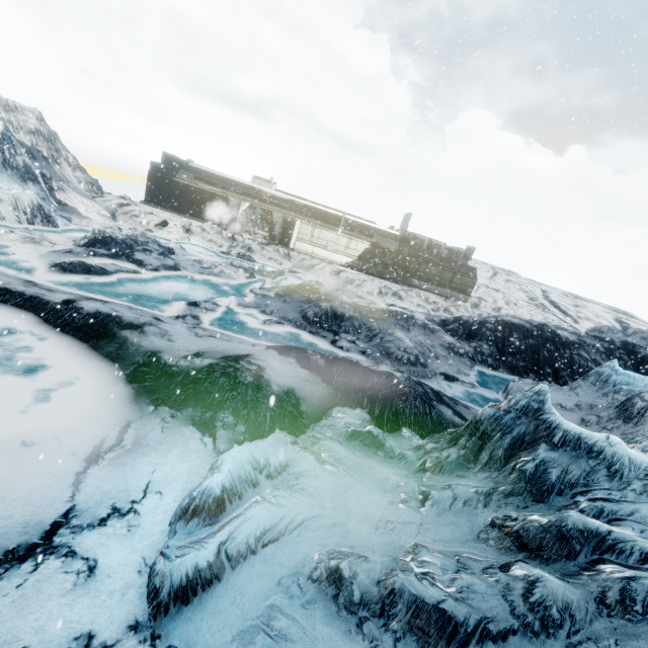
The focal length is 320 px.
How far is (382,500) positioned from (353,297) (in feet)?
65.0

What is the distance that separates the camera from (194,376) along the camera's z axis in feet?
26.4

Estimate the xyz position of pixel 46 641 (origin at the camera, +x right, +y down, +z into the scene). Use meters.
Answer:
(-2.81, 3.21, 3.28)

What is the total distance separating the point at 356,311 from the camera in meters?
16.6

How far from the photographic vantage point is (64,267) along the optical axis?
12.5m

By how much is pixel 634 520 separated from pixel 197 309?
12962 millimetres

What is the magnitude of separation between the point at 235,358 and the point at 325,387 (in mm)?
2708

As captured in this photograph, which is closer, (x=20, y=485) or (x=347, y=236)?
(x=20, y=485)

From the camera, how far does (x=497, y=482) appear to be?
4879 mm

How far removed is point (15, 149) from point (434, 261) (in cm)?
3176

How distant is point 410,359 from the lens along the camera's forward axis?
1390cm

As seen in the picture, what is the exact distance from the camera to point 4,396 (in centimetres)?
654

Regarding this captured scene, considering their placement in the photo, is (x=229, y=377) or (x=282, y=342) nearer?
(x=229, y=377)

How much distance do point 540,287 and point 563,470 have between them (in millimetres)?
61942

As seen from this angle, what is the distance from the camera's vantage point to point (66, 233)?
17984mm

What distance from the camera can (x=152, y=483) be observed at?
545cm

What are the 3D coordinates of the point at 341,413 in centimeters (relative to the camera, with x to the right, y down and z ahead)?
(45, 226, 816)

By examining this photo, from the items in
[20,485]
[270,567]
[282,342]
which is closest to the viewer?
[270,567]

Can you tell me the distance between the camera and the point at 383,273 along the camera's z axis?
31.7m

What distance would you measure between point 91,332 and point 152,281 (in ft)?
22.3

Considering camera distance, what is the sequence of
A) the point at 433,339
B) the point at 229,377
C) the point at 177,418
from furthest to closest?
the point at 433,339 → the point at 229,377 → the point at 177,418

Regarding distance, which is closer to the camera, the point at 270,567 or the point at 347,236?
the point at 270,567

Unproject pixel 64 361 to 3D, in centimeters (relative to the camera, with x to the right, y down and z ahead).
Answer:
(-635, 93, 793)
